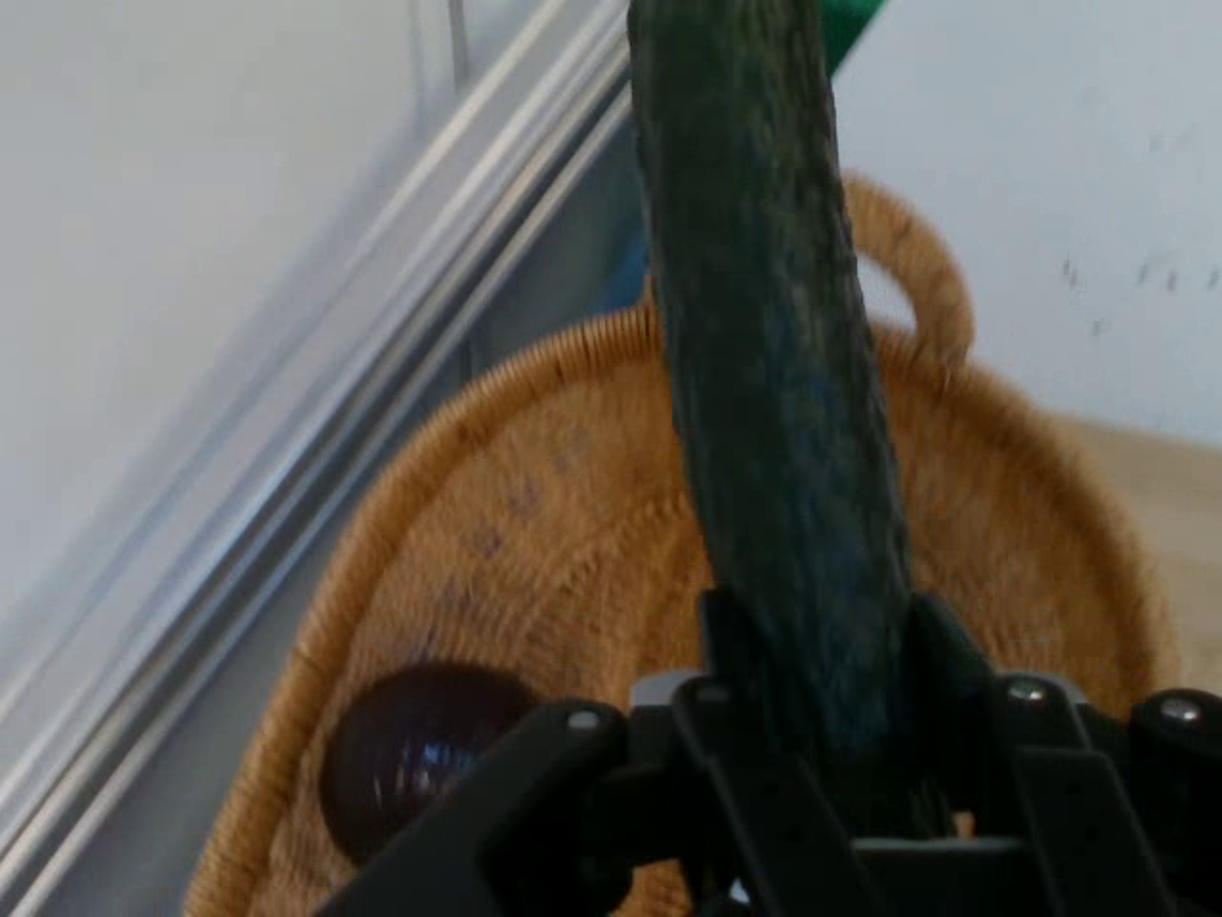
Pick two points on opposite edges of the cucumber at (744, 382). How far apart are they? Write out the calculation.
Physical size: about 3.0 cm
Endpoints: (672, 395), (873, 361)
Size in the image = sqrt((873 - 672)^2 + (395 - 361)^2) = 204 px
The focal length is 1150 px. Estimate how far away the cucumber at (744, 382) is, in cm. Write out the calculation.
Depth = focal length * physical size / size in the image = 1150 * 3.0 / 204 = 16.9 cm
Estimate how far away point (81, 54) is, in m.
0.478
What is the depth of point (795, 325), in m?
0.160
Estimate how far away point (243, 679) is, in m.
0.579
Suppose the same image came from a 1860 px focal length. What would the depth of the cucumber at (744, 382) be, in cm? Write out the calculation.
Depth = focal length * physical size / size in the image = 1860 * 3.0 / 204 = 27.4 cm
